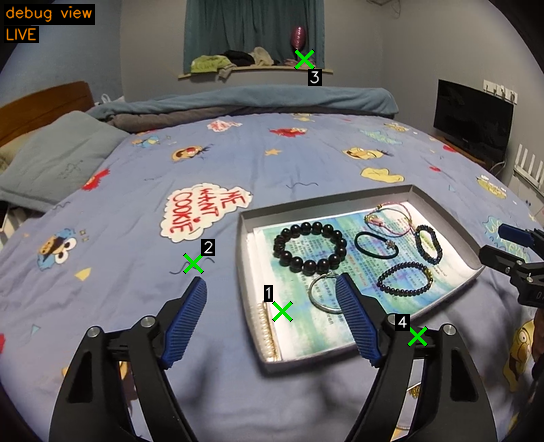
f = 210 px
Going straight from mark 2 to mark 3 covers 263.9cm.
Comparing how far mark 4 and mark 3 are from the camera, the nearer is mark 4.
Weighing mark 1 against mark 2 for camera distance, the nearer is mark 1.
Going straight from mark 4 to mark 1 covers 14.0cm.
